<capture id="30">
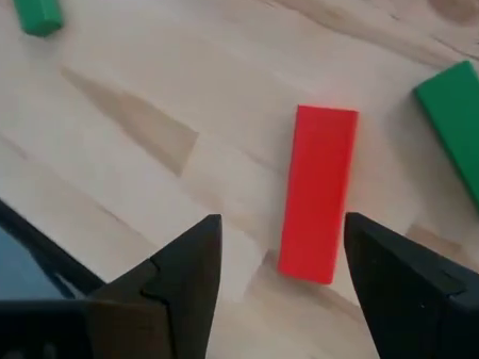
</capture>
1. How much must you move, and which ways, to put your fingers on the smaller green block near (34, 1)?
Should be 6.2 in to the left, 3.1 in up and 6.0 in forward.
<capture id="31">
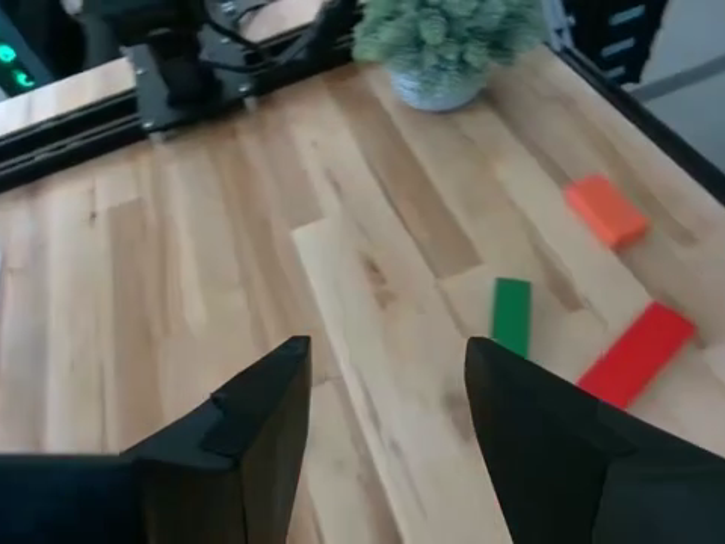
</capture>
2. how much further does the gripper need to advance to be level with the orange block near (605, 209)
I'd say 10.3 in.
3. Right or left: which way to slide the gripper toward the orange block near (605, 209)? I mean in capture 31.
I'm going with right.
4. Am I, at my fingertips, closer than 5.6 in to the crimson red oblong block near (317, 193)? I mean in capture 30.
Yep.
